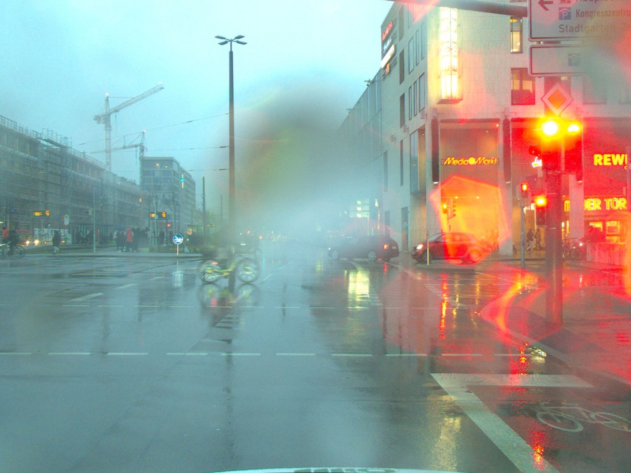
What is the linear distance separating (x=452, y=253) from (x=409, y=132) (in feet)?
66.1

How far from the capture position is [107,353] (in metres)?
7.90

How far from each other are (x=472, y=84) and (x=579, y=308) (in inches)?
192

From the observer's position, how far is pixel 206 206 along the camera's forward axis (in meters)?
39.4

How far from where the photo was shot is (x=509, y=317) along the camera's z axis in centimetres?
1160

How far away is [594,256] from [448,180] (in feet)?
72.5

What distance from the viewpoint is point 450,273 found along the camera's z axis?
24337mm

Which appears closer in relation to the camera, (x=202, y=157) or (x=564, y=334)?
(x=564, y=334)

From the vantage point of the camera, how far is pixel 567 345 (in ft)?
28.7

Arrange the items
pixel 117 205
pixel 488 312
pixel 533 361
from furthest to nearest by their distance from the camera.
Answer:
1. pixel 117 205
2. pixel 488 312
3. pixel 533 361

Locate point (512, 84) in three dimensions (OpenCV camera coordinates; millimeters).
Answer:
(3366, -2471, 10883)

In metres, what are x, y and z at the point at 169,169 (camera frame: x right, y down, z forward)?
(-8.93, -3.90, 38.87)

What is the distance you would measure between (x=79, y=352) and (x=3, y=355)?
876mm

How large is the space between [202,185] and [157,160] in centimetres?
308

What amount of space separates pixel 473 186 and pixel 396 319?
547 inches

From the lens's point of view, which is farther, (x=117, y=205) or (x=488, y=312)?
(x=117, y=205)

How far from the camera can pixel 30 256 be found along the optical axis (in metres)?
37.7

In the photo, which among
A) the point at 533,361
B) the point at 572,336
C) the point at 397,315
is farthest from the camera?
the point at 397,315

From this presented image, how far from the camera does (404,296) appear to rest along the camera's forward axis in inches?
2220

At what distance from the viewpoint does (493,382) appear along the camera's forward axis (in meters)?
6.69

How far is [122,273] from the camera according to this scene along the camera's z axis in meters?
38.2

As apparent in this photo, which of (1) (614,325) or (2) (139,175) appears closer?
(1) (614,325)

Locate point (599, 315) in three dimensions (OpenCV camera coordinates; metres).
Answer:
(5.03, 1.34, 11.31)
